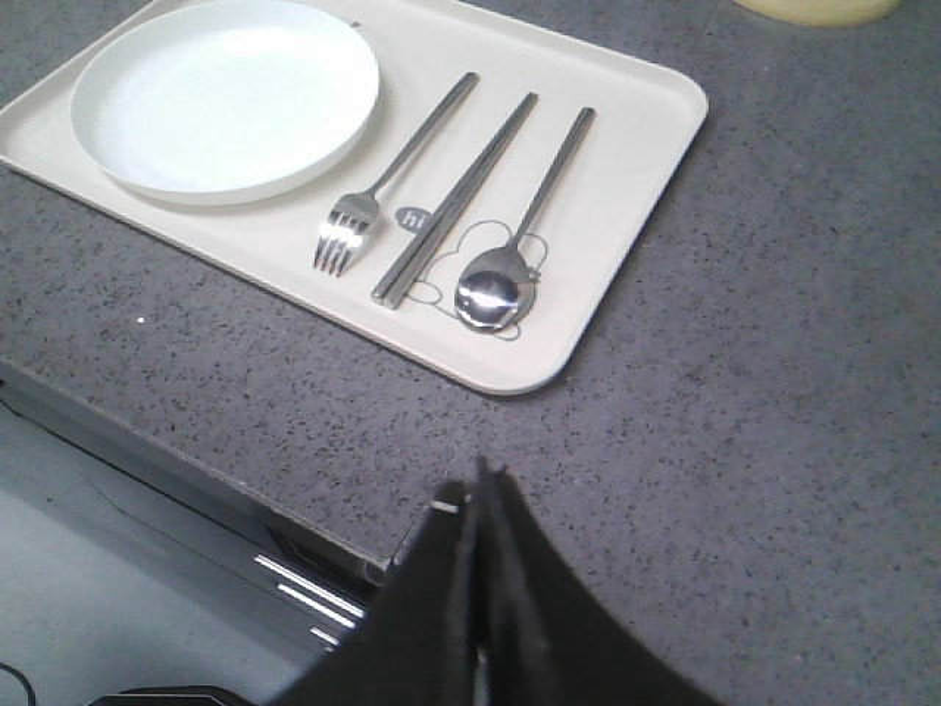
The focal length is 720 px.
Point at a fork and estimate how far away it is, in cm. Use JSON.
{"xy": [344, 228], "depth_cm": 38.6}
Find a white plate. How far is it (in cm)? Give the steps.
Location: (224, 102)
Endpoints: (72, 102), (374, 102)
Apparent size = 374 - 72 = 302 px
Real size: about 18.1 cm
Distance from the camera = focal length * real size / apparent size = 720 * 18.1 / 302 = 43.2 cm
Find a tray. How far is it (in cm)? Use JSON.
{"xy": [427, 43], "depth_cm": 49.3}
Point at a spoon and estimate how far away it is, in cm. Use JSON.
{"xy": [494, 294], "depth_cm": 37.4}
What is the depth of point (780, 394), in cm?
34.5
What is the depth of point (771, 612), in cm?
29.1
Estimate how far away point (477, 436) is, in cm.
33.4
